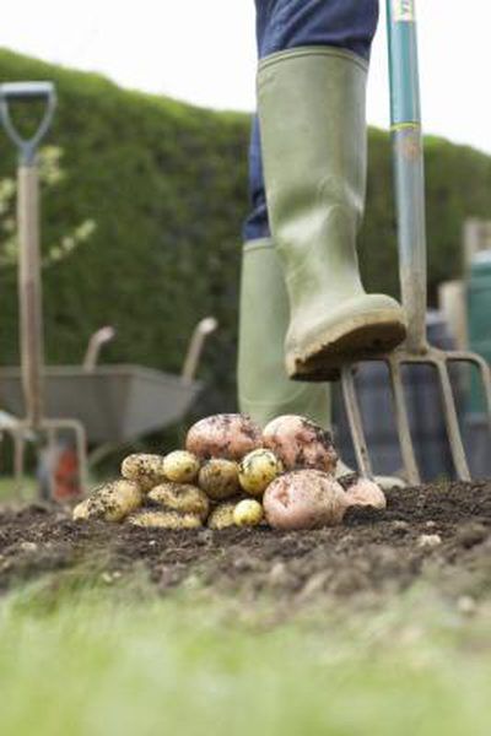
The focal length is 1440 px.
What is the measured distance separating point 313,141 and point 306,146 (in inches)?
0.7

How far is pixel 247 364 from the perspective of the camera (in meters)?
3.08

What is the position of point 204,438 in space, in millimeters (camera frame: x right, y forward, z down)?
(-66, 2309, 113)

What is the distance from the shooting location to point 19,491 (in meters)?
4.62

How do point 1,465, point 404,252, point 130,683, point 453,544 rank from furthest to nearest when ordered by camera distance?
1. point 1,465
2. point 404,252
3. point 453,544
4. point 130,683

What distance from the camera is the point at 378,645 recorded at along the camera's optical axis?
1.17m

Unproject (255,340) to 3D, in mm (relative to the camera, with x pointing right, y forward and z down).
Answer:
(22, 3053, -59)

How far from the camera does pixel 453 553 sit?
1.64m

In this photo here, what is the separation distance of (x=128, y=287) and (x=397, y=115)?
5.48 m

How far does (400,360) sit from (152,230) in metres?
5.80

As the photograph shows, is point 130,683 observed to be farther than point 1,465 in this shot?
No

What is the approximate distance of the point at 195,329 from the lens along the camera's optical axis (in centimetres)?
851

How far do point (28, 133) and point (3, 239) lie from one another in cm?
68

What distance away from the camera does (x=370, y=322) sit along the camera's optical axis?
2402mm

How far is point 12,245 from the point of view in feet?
21.9

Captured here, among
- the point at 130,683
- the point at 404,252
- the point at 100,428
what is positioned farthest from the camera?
the point at 100,428

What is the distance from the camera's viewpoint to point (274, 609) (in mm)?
1331

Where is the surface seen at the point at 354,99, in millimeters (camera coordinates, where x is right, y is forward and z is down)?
(203, 2688, -501)

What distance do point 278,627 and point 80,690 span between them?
278mm

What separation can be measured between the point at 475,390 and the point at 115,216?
246 cm

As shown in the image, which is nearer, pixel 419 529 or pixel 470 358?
pixel 419 529

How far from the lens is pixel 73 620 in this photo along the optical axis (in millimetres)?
1381
